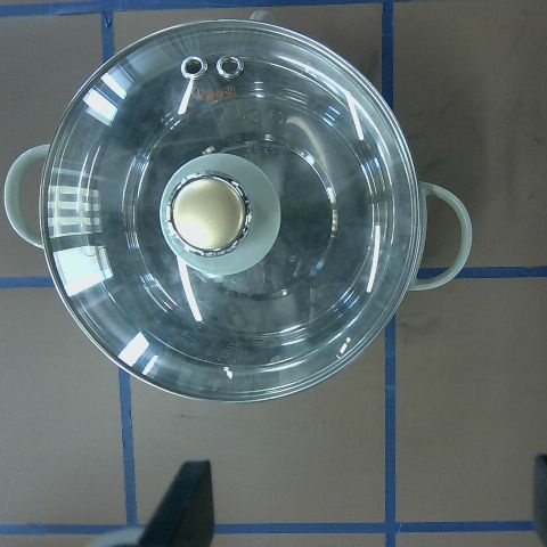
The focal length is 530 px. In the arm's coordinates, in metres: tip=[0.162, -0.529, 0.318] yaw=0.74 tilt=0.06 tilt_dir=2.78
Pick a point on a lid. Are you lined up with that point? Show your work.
Lid: at (230, 206)
Where the gripper would land: (357, 355)
Error right in the picture ~ -0.066 m
Error up in the picture ~ 0.090 m
Picture right, in the arm's axes = (cos(yaw), sin(yaw)) = (cos(0.74), sin(0.74)) = (0.738, 0.674)
Picture up, in the arm's axes = (-sin(yaw), cos(yaw)) = (-0.674, 0.738)
Move = error right * picture right + error up * picture up = -0.066 * (0.738, 0.674) + 0.090 * (-0.674, 0.738) = (-0.109, 0.022) m
Target = tip + move = (0.162, -0.529) + (-0.109, 0.022) = (0.053, -0.507) m
Distance to move = sqrt((-0.109)**2 + 0.022**2) = 0.111 m
Lined up (within 0.02 m)? 0.111 >= 0.02, so no
